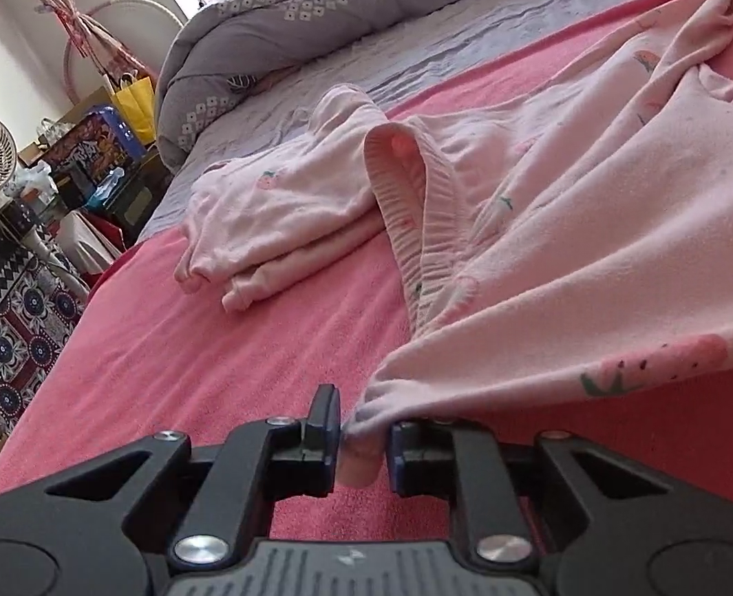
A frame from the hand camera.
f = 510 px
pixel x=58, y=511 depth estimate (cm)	6.2
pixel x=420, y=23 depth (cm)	86.2
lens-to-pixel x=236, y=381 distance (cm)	27.1
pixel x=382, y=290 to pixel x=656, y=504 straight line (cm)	21.9
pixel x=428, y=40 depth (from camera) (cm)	73.6
